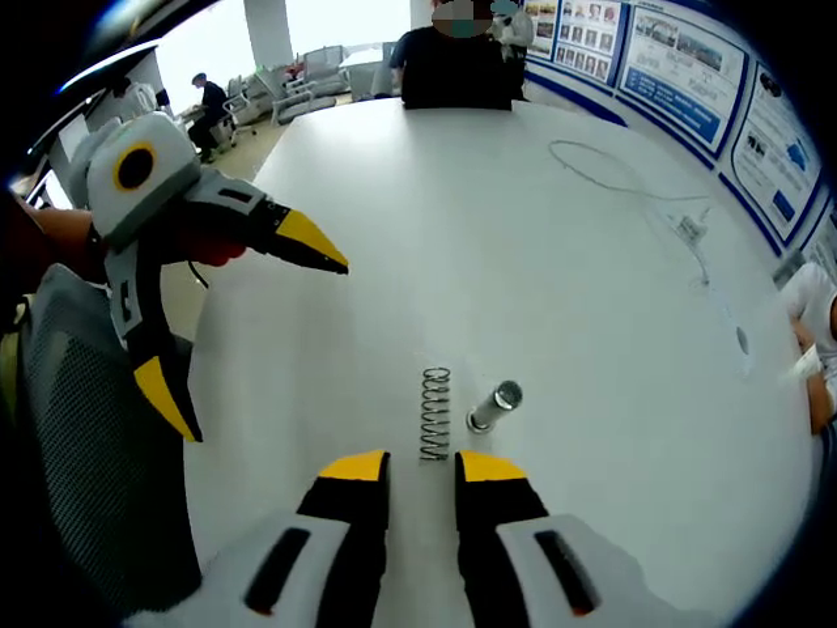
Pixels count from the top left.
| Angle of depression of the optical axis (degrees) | 59 |
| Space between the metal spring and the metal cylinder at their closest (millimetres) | 10 |
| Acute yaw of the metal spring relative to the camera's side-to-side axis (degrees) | 87 |
